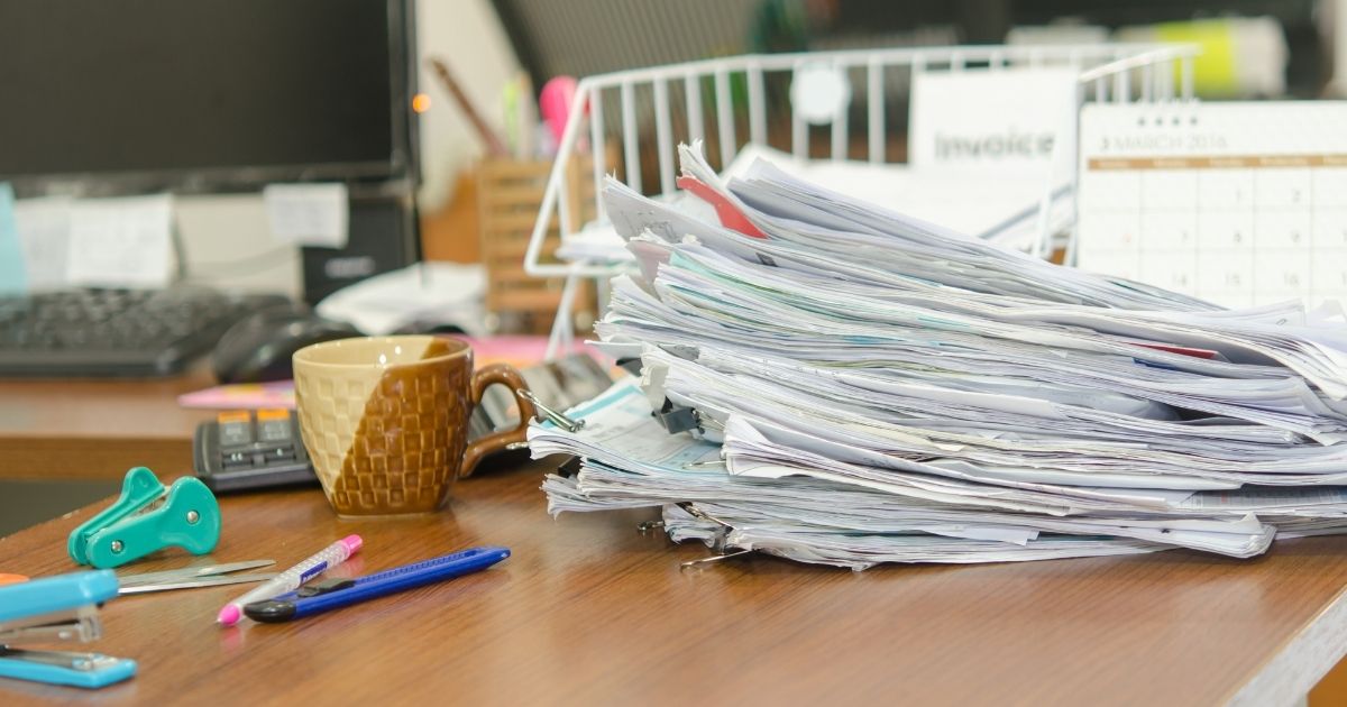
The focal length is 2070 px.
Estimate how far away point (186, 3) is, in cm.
133.9
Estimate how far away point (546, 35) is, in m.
1.716
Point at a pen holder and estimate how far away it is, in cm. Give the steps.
Pixel: (514, 233)
Endpoints: (528, 161), (530, 332)
Size in pixels = sqrt((530 - 528)^2 + (332 - 161)^2) = 171 px
True size ≈ 10.5 cm
Distance from the camera = focal length * true size / size in pixels = 2070 * 10.5 / 171 = 127.1 cm
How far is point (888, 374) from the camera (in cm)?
72.8
